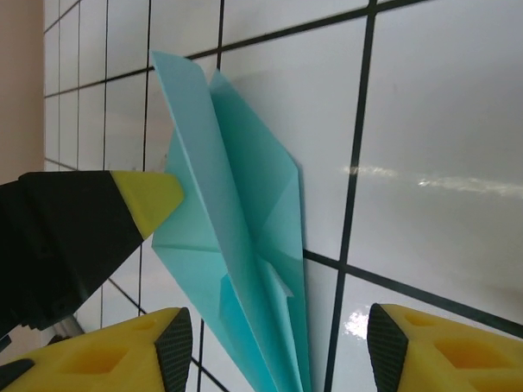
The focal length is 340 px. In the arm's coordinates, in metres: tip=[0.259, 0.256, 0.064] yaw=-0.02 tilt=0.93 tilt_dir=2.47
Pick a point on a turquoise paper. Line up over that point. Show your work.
Turquoise paper: pixel (229, 245)
Spot straight below the gripper: (379, 291)
Offset right in the picture ~ -0.053 m
Offset up in the picture ~ 0.016 m
Picture right, in the arm's axes = (cos(yaw), sin(yaw)) = (cos(-0.02), sin(-0.02)) = (1.000, -0.020)
Picture up, in the arm's axes = (-sin(yaw), cos(yaw)) = (0.020, 1.000)
Move = offset right * picture right + offset up * picture up = -0.053 * (1.000, -0.020) + 0.016 * (0.020, 1.000) = (-0.053, 0.017) m
Goal = tip + move = (0.259, 0.256) + (-0.053, 0.017) = (0.206, 0.273) m
Length of the move = sqrt((-0.053)**2 + 0.017**2) = 0.056 m
Lined up to begin with (within 0.02 m)? 0.056 >= 0.02, so no
